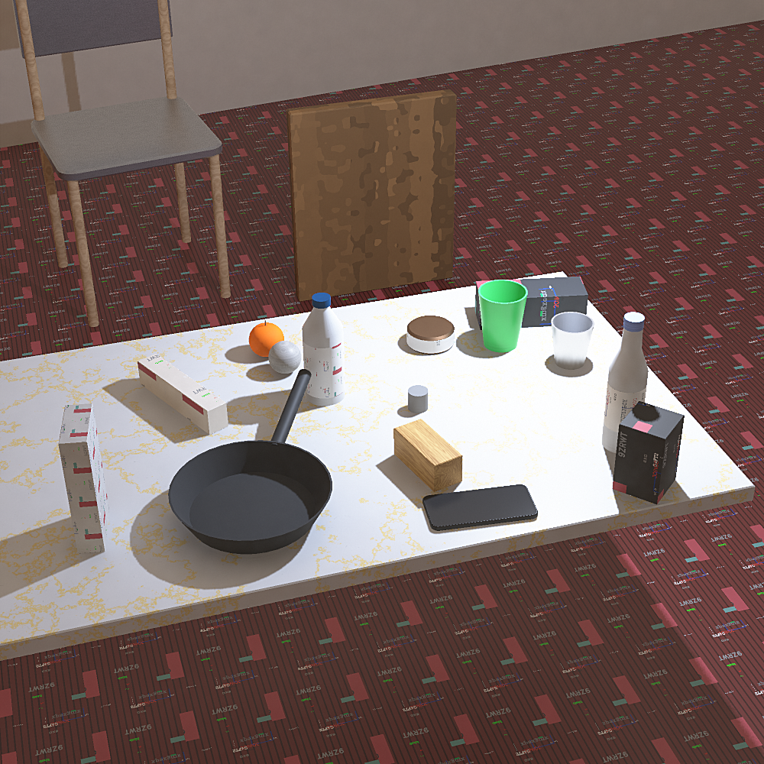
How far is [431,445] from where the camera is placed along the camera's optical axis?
1994mm

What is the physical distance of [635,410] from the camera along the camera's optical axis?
194.3 cm

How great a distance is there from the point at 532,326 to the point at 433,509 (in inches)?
22.47

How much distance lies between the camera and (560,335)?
2.223 metres

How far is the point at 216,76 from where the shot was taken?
4.841 metres

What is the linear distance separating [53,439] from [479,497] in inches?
27.30

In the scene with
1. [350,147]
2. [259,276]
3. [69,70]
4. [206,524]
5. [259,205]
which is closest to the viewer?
[206,524]

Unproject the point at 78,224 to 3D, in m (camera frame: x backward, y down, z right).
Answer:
(-3.418, -0.410, -0.793)

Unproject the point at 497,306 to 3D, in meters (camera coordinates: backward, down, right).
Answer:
(-2.249, -0.129, 0.199)

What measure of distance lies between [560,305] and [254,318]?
1.427m

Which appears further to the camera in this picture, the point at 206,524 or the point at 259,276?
the point at 259,276

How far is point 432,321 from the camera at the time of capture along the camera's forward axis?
7.664ft

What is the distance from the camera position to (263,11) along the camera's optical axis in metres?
4.791

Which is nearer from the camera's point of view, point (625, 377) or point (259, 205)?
point (625, 377)

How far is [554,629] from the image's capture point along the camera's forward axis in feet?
8.476

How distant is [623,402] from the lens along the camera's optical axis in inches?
78.84

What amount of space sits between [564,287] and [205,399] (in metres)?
0.700
